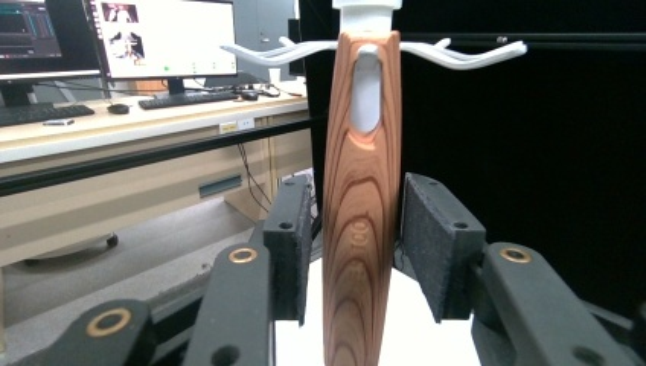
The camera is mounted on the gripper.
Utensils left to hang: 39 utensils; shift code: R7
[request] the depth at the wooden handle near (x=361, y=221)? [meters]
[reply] I'd estimate 0.10 m.
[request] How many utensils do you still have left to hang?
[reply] 39 utensils
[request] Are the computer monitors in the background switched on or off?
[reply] Switched on
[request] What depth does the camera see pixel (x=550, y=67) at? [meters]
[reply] Its depth is about 0.87 m.
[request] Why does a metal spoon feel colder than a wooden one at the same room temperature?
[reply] Metal conducts heat away from the skin faster than wood does.
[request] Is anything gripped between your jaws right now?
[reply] No, your jaws are open on either side of a wood-grained piece but don't appear to be gripping it.
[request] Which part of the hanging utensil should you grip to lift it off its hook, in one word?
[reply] Handle
